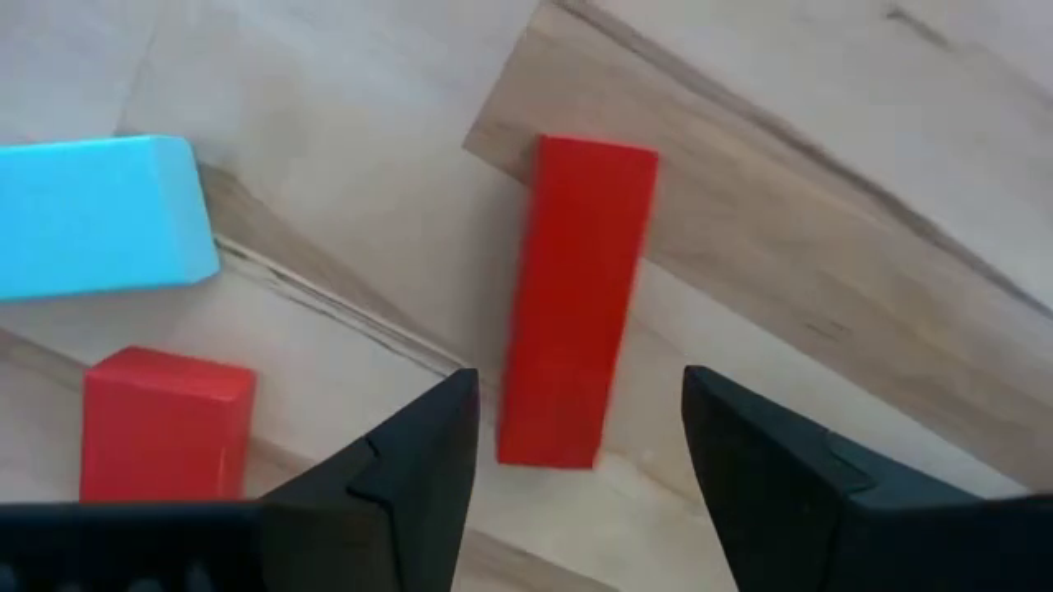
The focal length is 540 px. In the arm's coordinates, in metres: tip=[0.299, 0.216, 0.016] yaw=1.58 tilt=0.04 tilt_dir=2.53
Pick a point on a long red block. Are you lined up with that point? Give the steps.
Long red block: pixel (576, 296)
Spot straight below the gripper: (581, 357)
Gap right in the image ≈ -0.001 m
Gap up in the image ≈ 0.015 m
Image right, in the arm's axes = (cos(yaw), sin(yaw)) = (cos(1.58), sin(1.58)) = (-0.009, 1.000)
Image up, in the arm's axes = (-sin(yaw), cos(yaw)) = (-1.000, -0.009)
Move = gap right × image right + gap up × image up = -0.001 × (-0.009, 1.000) + 0.015 × (-1.000, -0.009) = (-0.015, -0.001) m
Goal = tip + move = (0.299, 0.216) + (-0.015, -0.001) = (0.284, 0.215) m
Distance to move = √((-0.015)² + (-0.001)²) = 0.015 m
Lined up (within 0.02 m)? 0.015 < 0.02, so yes
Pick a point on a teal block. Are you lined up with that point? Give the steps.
Teal block: pixel (99, 217)
Spot straight below the gripper: (581, 357)
Gap right in the image ≈ -0.095 m
Gap up in the image ≈ 0.034 m
Image right, in the arm's axes = (cos(yaw), sin(yaw)) = (cos(1.58), sin(1.58)) = (-0.009, 1.000)
Image up, in the arm's axes = (-sin(yaw), cos(yaw)) = (-1.000, -0.009)
Move = gap right × image right + gap up × image up = -0.095 × (-0.009, 1.000) + 0.034 × (-1.000, -0.009) = (-0.033, -0.095) m
Goal = tip + move = (0.299, 0.216) + (-0.033, -0.095) = (0.266, 0.121) m
Distance to move = √((-0.033)² + (-0.095)²) = 0.101 m
Lined up (within 0.02 m)? 0.101 ≥ 0.02, so no
